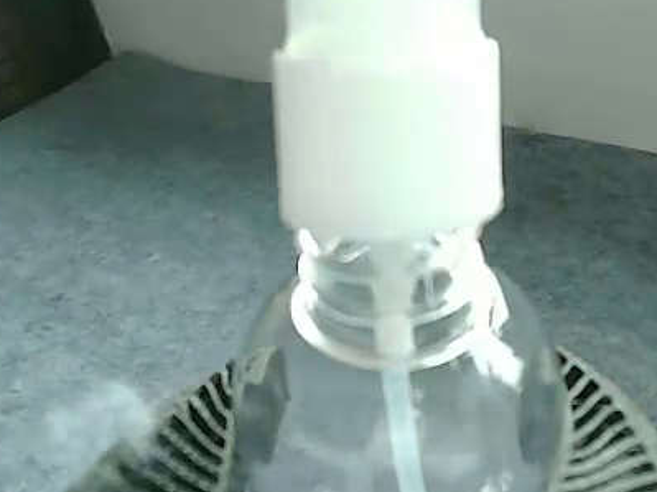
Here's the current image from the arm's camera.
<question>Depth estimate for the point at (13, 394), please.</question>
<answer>414 mm</answer>
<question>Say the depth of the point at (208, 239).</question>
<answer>491 mm</answer>
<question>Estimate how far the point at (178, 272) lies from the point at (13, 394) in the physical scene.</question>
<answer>112 mm</answer>
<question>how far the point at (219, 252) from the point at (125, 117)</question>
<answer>244 mm</answer>
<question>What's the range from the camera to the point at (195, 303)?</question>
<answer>443 mm</answer>
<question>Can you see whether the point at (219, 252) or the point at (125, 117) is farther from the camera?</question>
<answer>the point at (125, 117)</answer>
